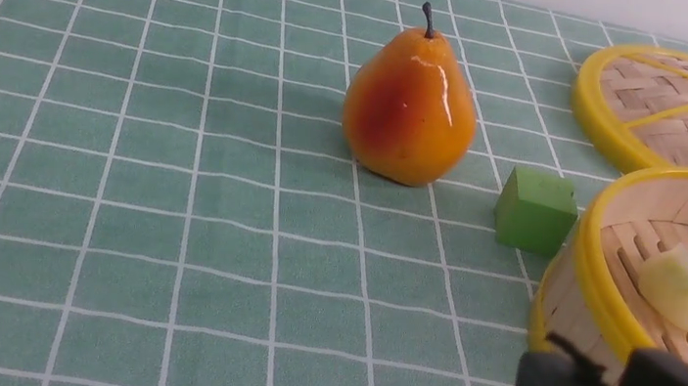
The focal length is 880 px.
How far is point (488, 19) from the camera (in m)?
0.74
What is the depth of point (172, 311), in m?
0.41
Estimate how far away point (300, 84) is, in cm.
58.8
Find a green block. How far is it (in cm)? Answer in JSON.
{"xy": [535, 209], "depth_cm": 48.7}
